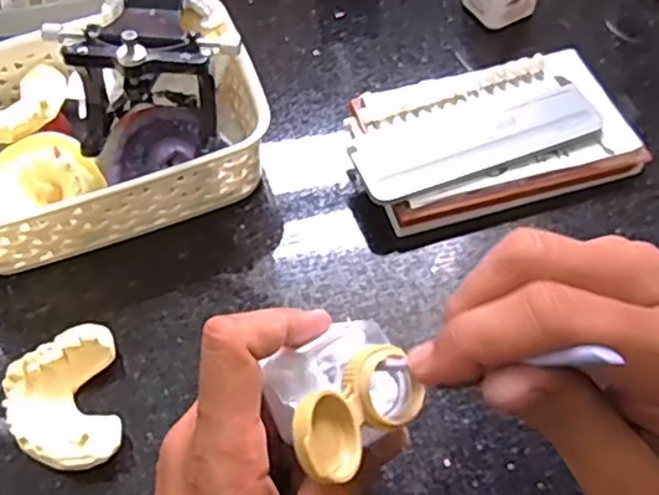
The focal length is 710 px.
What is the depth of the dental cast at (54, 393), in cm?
35.6
